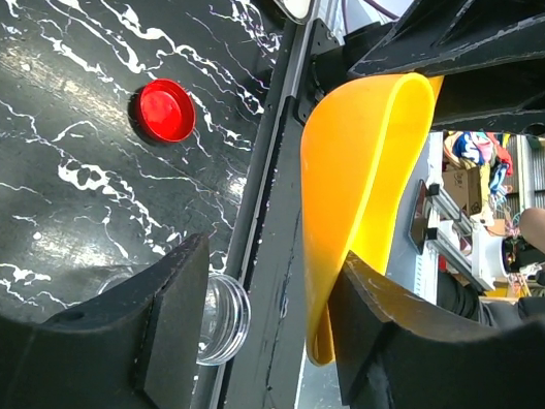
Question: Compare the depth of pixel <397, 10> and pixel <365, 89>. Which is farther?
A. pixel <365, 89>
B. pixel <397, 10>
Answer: B. pixel <397, 10>

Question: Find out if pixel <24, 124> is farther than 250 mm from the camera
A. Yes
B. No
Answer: A. Yes

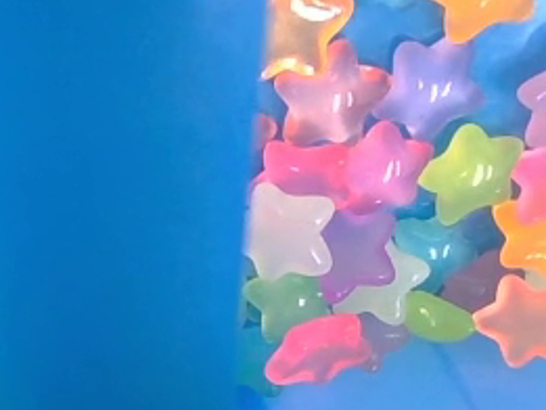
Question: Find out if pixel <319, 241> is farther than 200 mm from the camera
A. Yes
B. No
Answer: B. No

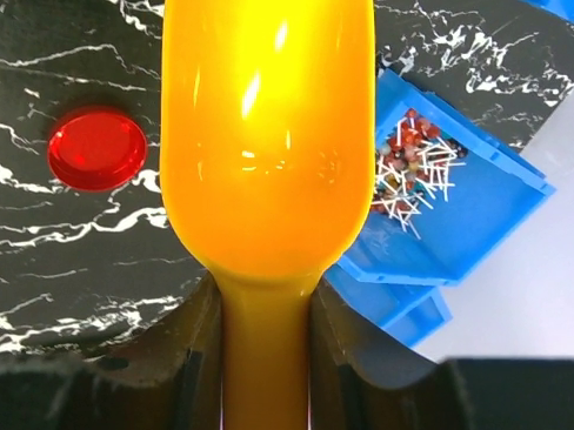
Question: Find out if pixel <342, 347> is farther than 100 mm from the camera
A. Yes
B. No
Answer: B. No

